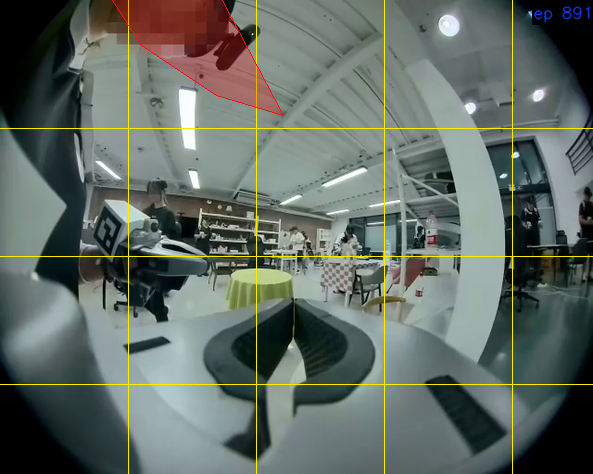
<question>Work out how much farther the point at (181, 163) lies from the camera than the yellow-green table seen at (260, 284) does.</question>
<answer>The gap is 1.63 metres.</answer>
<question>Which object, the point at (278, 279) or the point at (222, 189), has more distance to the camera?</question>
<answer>Probably the point at (222, 189).</answer>
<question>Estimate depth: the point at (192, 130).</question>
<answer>The point at (192, 130) sits about 1.38 metres away.</answer>
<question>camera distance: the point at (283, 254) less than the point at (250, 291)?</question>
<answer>No.</answer>
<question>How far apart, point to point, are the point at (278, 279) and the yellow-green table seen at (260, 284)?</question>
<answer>The distance is about 0.24 metres.</answer>
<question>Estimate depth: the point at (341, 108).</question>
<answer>1.54 metres.</answer>
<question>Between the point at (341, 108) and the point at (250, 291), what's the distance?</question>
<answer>~2.48 metres</answer>
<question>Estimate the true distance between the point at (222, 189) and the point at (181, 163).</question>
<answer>~1.69 metres</answer>
